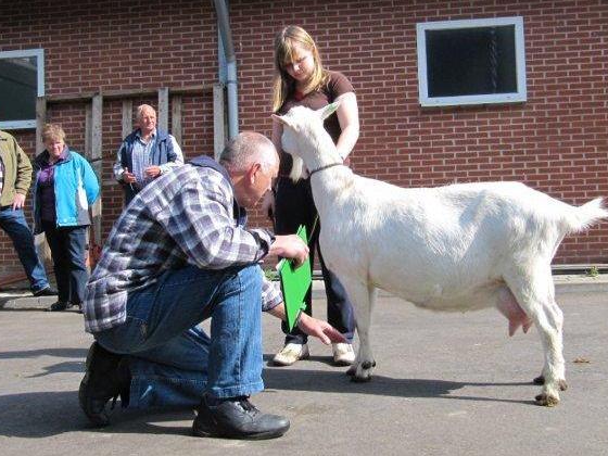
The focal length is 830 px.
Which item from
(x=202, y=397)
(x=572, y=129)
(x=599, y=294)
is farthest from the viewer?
(x=572, y=129)

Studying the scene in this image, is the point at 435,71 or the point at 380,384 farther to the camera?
the point at 435,71

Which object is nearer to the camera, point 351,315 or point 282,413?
point 282,413

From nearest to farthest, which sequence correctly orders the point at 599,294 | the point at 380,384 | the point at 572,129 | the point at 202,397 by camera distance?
the point at 202,397 < the point at 380,384 < the point at 599,294 < the point at 572,129

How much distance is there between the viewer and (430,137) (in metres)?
9.65

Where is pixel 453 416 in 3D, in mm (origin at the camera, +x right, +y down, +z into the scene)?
(695, 877, 3880)

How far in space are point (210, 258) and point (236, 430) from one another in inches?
29.8

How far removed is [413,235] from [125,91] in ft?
21.1

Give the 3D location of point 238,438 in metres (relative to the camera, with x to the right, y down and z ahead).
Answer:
(-0.28, 0.90, 3.56)

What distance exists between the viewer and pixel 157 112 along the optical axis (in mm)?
9893

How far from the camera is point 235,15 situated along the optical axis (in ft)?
32.3

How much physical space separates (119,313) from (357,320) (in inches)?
62.7

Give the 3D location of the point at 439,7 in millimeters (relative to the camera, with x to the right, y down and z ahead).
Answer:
(1570, -2567, 9672)

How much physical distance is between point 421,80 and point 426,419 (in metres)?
6.43

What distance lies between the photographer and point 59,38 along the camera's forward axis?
10.2 m

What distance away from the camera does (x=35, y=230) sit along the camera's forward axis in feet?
27.6

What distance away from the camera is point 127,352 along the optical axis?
12.0 ft

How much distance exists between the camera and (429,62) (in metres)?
9.76

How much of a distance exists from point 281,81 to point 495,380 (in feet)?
7.43

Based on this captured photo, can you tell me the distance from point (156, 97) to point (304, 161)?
18.1 feet

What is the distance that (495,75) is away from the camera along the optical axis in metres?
9.71

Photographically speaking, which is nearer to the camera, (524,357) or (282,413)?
(282,413)

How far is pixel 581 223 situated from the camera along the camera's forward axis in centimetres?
415
